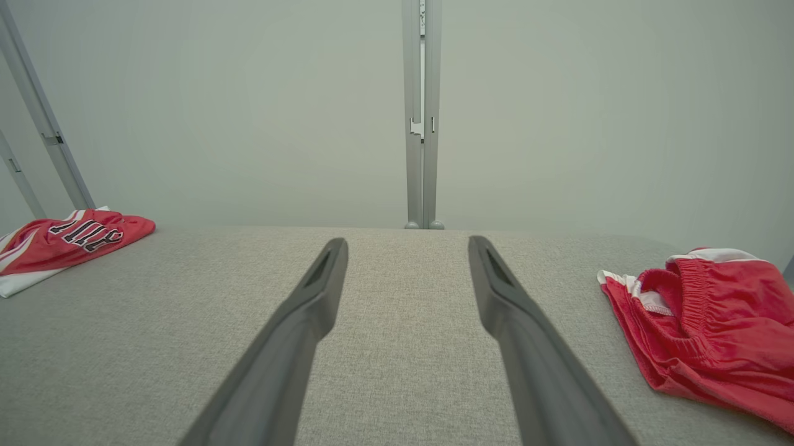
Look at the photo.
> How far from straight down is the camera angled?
64°
